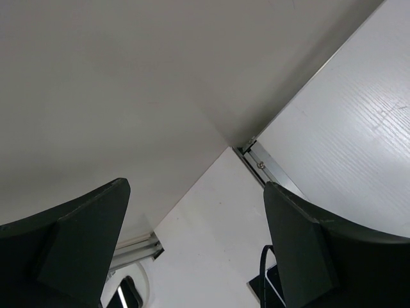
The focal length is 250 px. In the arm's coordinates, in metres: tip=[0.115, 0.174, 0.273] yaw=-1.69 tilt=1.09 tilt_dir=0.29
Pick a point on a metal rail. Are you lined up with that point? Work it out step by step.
Metal rail: pixel (266, 168)
Going straight down, the gripper lands at: (313, 179)
Offset right in the picture ≈ -0.074 m
Offset up in the picture ≈ 0.016 m
Picture right, in the arm's axes = (cos(yaw), sin(yaw)) = (cos(-1.69), sin(-1.69)) = (-0.119, -0.993)
Picture up, in the arm's axes = (-sin(yaw), cos(yaw)) = (0.993, -0.119)
Move = offset right × picture right + offset up × picture up = -0.074 × (-0.119, -0.993) + 0.016 × (0.993, -0.119) = (0.025, 0.072) m
Goal = tip + move = (0.115, 0.174) + (0.025, 0.072) = (0.140, 0.246) m
Distance to move = √(0.025² + 0.072²) = 0.076 m
Lined up (within 0.02 m)? 0.076 ≥ 0.02, so no
